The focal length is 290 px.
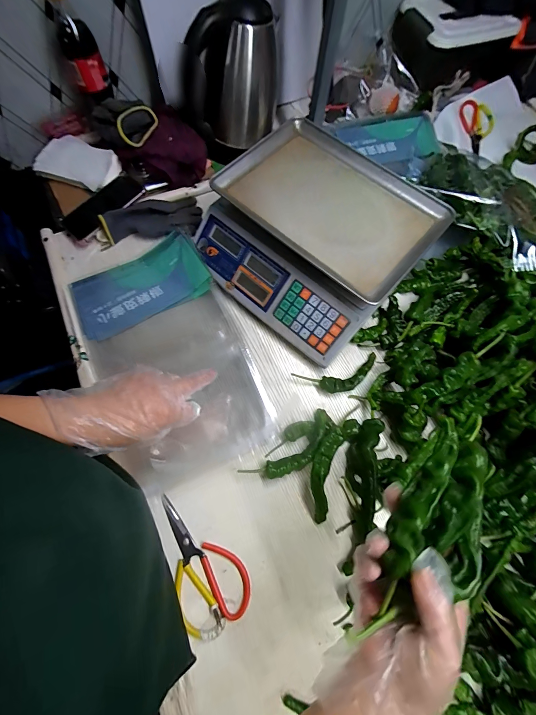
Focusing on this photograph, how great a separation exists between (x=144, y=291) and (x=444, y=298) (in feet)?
1.75

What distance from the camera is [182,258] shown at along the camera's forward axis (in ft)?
1.79

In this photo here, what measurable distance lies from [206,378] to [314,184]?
0.37 m

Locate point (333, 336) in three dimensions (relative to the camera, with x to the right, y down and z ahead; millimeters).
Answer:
(102, -33, 456)

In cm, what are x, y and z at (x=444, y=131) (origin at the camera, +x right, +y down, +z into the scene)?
(41.8, -53.4, 69.3)

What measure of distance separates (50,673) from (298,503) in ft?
1.02

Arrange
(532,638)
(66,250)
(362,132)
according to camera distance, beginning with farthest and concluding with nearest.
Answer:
(362,132)
(66,250)
(532,638)

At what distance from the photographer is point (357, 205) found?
1.569ft

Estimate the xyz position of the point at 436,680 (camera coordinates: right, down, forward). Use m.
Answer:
(0.115, 0.221, 0.200)

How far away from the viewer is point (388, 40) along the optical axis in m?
0.73

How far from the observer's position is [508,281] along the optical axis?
449 mm

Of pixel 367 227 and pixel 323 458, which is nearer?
pixel 323 458

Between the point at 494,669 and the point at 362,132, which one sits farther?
the point at 362,132

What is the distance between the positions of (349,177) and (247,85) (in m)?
0.28

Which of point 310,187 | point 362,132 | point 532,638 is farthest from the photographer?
point 362,132

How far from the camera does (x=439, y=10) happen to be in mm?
672

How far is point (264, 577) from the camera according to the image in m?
0.40

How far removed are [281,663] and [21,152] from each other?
107.7 cm

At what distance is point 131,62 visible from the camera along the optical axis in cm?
60.9

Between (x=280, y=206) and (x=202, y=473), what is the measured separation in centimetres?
44.1

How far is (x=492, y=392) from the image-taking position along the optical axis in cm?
39.5

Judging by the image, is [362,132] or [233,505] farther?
[362,132]

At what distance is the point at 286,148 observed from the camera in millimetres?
508
